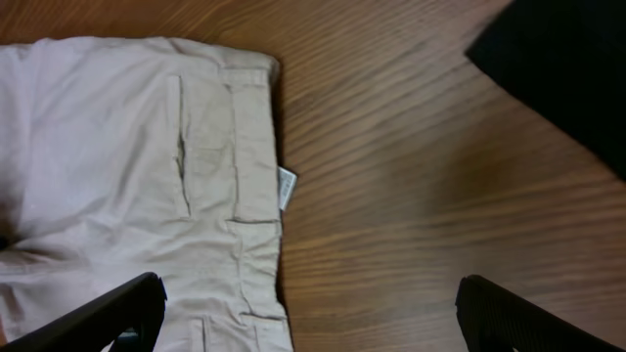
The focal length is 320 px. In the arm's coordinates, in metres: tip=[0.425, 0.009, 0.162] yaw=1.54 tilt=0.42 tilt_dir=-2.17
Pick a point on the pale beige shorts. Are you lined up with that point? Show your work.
Pale beige shorts: at (140, 187)
Going straight down, the gripper lands at: (388, 178)
Offset right in the picture ≈ -0.262 m
Offset up in the picture ≈ -0.031 m
Picture right, in the arm's axes = (cos(yaw), sin(yaw)) = (cos(1.54), sin(1.54)) = (0.031, 1.000)
Picture up, in the arm's axes = (-sin(yaw), cos(yaw)) = (-1.000, 0.031)
Move = offset right * picture right + offset up * picture up = -0.262 * (0.031, 1.000) + (-0.031) * (-1.000, 0.031) = (0.023, -0.263) m
Goal = tip + move = (0.425, 0.009) + (0.023, -0.263) = (0.448, -0.254) m
Distance to move = sqrt(0.023^2 + (-0.263)^2) = 0.264 m
Lined up (within 0.02 m)? 0.264 >= 0.02, so no
